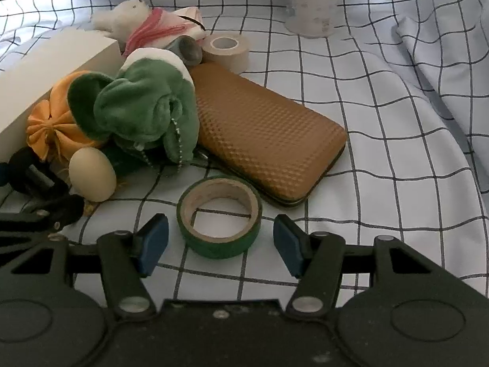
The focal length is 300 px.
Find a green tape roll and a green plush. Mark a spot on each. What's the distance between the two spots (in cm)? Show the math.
Green tape roll: pixel (207, 190), depth ≈ 17.5 cm
Green plush: pixel (146, 107), depth ≈ 16.0 cm
Offset across the image ≈ 5.8 cm
Depth offset = 17.5 - 16.0 = 1.5 cm
Distance = √(offset across the image² + depth offset²) = √(5.8² + 1.5²) = 6.0 cm
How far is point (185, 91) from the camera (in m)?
0.18
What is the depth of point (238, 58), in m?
0.27
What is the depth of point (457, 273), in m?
0.13
